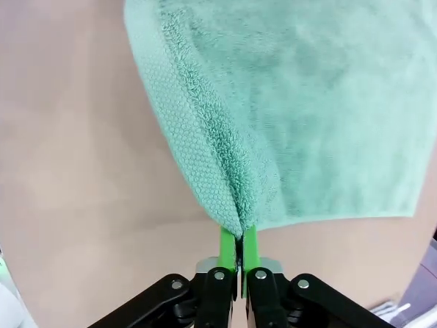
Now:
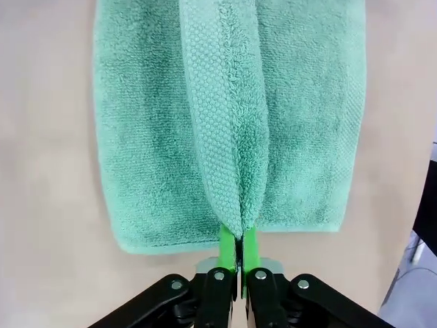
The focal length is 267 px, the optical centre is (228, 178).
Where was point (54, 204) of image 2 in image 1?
hidden
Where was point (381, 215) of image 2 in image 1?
[430, 205]
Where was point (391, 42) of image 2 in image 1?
out of view
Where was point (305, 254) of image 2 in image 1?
[392, 231]
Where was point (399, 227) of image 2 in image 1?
[436, 214]
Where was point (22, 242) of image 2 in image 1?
[192, 242]
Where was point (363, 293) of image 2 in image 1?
[411, 260]
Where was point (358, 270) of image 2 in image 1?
[412, 243]
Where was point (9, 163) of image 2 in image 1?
hidden
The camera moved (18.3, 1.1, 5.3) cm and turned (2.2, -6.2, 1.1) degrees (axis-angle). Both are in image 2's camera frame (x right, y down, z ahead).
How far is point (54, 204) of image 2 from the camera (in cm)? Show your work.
In image 1: hidden, so can't triangulate
Depth ~ 18.1 cm
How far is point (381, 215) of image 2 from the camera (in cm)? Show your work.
In image 1: (430, 205)
Lens distortion: too large to triangulate
Depth ~ 22.1 cm
